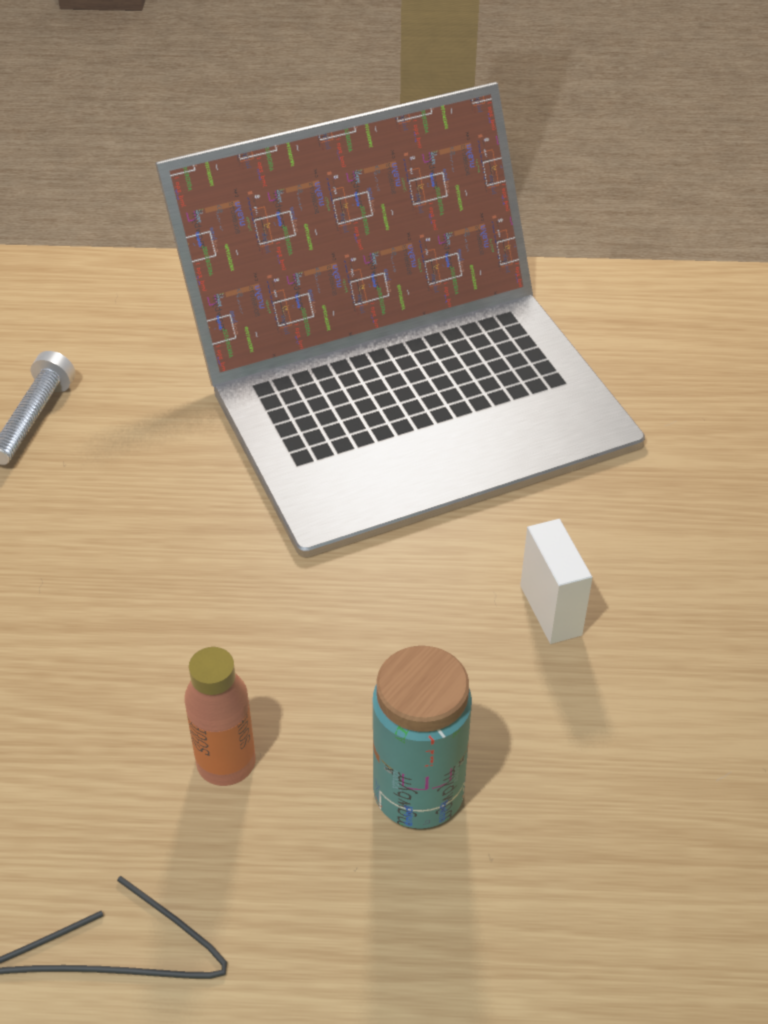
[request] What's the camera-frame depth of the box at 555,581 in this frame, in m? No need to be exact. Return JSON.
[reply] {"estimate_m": 1.0}
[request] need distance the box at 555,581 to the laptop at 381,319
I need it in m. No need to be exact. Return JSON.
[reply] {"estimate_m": 0.4}
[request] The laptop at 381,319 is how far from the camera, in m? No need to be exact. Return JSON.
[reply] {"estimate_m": 1.3}
